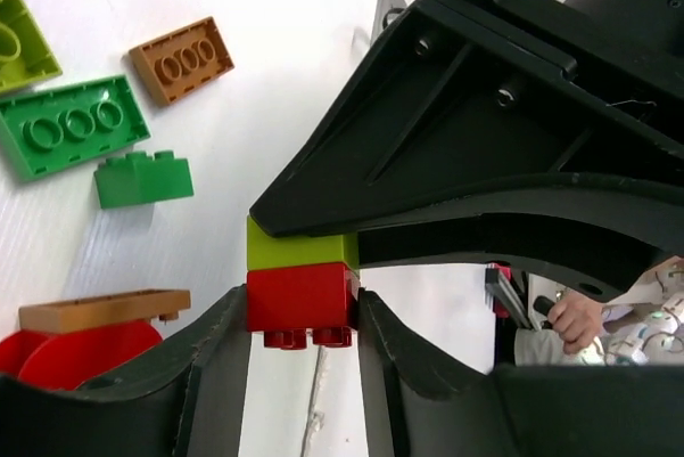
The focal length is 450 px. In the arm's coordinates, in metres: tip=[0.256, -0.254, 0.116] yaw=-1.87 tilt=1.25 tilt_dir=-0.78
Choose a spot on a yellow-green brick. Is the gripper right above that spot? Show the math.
Yellow-green brick: at (268, 253)
Going straight down, the gripper lands at: (146, 303)
Gap right in the picture ≈ -0.015 m (measured parallel to the ground, though from here the point appears right of the landing spot)
Gap up in the picture ≈ 0.014 m
Picture right, in the arm's axes = (cos(yaw), sin(yaw)) = (cos(-1.87), sin(-1.87)) = (-0.295, -0.956)
Picture up, in the arm's axes = (-sin(yaw), cos(yaw)) = (0.956, -0.295)
Move = gap right · picture right + gap up · picture up = -0.015 · (-0.295, -0.956) + 0.014 · (0.956, -0.295) = (0.018, 0.010) m
Target = tip + move = (0.256, -0.254) + (0.018, 0.010) = (0.274, -0.244) m
Length of the move = √(0.018² + 0.010²) = 0.021 m
Lined up (within 0.02 m)? 0.021 ≥ 0.02, so no
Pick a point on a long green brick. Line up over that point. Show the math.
Long green brick: at (52, 130)
Going straight down, the gripper lands at: (146, 303)
Gap right in the picture ≈ -0.038 m
Gap up in the picture ≈ 0.074 m
Picture right, in the arm's axes = (cos(yaw), sin(yaw)) = (cos(-1.87), sin(-1.87)) = (-0.295, -0.956)
Picture up, in the arm's axes = (-sin(yaw), cos(yaw)) = (0.956, -0.295)
Move = gap right · picture right + gap up · picture up = -0.038 · (-0.295, -0.956) + 0.074 · (0.956, -0.295) = (0.082, 0.014) m
Target = tip + move = (0.256, -0.254) + (0.082, 0.014) = (0.338, -0.240) m
Length of the move = √(0.082² + 0.014²) = 0.083 m
Already lined up (within 0.02 m)? 0.083 ≥ 0.02, so no
